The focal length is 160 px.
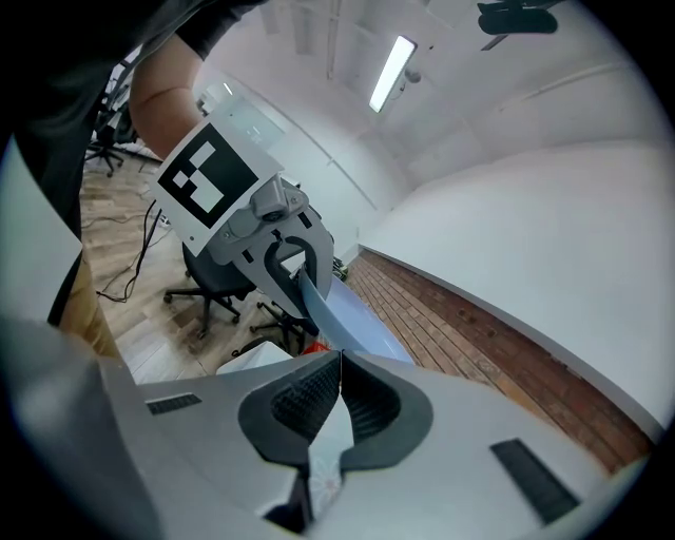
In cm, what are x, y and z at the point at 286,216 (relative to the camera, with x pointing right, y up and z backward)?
(-4.7, 4.4, -13.2)

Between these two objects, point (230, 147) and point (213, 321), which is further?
point (213, 321)

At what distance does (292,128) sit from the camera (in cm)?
267.0

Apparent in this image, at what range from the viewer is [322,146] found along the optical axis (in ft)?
9.420

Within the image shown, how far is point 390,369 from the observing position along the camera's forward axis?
73mm

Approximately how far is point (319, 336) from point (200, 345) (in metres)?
1.158

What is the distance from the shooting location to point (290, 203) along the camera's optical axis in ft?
0.437

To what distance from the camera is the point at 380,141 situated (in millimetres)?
2992

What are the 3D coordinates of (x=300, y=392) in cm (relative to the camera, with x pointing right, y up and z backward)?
(-1.9, -6.2, -6.5)

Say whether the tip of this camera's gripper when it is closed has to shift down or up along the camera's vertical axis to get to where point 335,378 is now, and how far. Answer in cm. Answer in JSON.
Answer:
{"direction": "down", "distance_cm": 2.3}

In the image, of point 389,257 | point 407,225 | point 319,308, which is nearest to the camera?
point 319,308

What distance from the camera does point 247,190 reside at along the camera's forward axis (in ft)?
0.319

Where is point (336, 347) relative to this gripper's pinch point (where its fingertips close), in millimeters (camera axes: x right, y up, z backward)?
(4, -28, -43)

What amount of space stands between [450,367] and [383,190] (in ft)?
11.382

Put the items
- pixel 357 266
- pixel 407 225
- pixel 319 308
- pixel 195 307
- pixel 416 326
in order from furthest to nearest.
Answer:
1. pixel 357 266
2. pixel 407 225
3. pixel 195 307
4. pixel 416 326
5. pixel 319 308

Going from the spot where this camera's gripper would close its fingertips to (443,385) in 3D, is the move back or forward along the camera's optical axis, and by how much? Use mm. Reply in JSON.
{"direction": "back", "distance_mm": 53}

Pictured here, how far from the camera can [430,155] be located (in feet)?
7.608

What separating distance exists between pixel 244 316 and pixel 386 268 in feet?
5.620

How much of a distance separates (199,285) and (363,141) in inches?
151.10

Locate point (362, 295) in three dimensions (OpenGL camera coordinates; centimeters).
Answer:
(25.5, -33.0, -178.2)

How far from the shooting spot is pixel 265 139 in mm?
2583

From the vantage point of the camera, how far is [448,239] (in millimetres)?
1070

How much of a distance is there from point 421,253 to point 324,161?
287.9 centimetres

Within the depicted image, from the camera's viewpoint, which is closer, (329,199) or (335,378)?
(335,378)

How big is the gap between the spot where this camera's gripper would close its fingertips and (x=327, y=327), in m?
0.050

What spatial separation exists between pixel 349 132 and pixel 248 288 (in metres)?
3.675

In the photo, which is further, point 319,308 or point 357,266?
point 357,266
